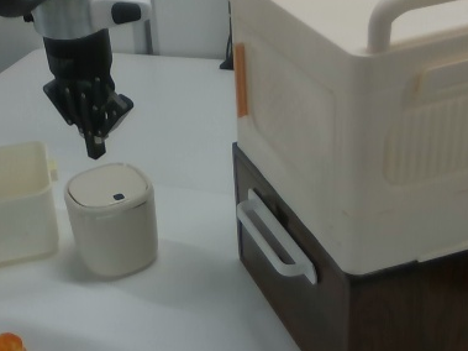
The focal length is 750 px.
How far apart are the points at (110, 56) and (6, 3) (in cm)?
18.1
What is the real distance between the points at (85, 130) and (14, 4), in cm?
24.2
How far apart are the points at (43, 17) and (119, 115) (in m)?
0.139
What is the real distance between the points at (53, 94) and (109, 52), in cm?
10.4
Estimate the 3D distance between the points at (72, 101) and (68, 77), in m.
0.056
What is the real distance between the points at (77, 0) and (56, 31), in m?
0.042
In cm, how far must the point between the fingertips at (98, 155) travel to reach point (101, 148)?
2.1
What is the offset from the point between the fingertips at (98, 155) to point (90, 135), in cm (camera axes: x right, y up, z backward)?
-0.8, 2.1, 3.6
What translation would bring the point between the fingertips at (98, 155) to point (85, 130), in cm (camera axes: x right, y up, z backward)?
-1.4, 2.8, 3.1
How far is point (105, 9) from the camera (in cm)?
79.5
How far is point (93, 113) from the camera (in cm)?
90.2
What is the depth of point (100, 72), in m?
0.847
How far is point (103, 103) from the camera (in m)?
0.875
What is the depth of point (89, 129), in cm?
91.2
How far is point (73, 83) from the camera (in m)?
0.883
